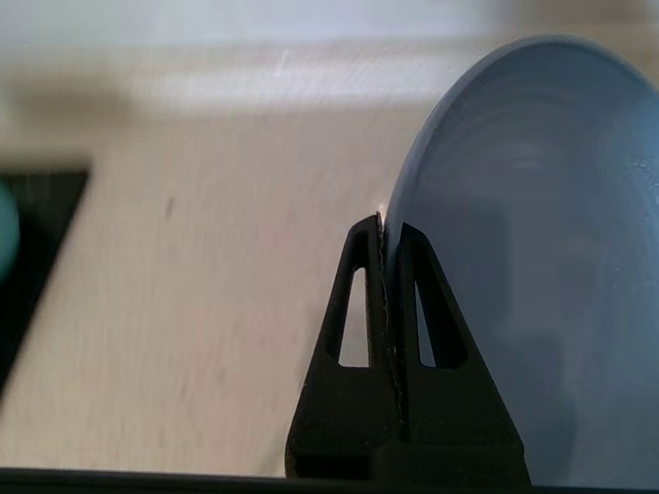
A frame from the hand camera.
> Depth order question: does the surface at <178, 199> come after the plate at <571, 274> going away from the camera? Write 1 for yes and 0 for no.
1
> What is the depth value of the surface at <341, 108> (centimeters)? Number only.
35.2
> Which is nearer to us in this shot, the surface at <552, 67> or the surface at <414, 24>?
surface at <552, 67>
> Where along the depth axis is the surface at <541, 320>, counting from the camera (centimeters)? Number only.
17.2
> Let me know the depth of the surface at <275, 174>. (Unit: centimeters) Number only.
32.1
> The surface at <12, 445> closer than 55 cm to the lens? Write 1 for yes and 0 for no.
1
